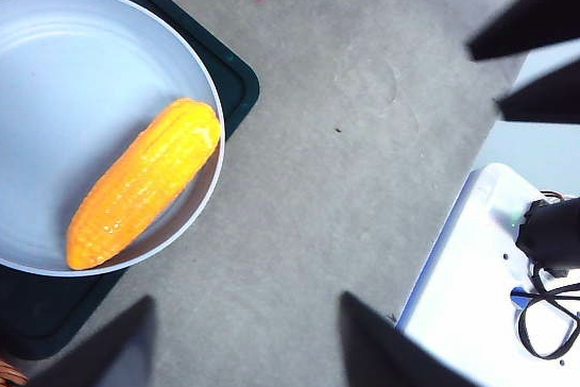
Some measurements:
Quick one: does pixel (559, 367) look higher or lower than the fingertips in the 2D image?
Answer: Lower
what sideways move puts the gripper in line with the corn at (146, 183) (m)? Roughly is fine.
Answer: Left 0.07 m
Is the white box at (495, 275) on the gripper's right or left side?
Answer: Right
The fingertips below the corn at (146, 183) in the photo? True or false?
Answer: True
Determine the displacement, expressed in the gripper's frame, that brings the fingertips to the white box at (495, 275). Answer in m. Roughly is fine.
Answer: Right 0.22 m, down 0.15 m, forward 0.28 m
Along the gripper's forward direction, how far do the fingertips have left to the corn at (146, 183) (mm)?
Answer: 180 mm
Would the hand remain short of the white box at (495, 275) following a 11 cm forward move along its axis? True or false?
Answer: True
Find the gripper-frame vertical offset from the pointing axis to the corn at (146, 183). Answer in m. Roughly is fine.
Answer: Down 0.03 m
